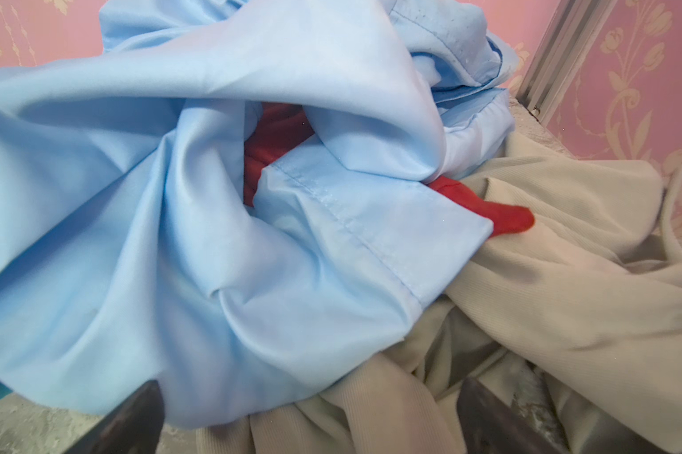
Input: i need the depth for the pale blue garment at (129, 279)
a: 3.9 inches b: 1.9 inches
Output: a
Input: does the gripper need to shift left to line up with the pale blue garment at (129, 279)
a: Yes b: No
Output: a
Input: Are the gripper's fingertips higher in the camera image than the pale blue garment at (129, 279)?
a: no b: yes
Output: a
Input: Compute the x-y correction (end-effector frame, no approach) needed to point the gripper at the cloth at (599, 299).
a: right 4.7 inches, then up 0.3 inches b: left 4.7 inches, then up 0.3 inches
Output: a
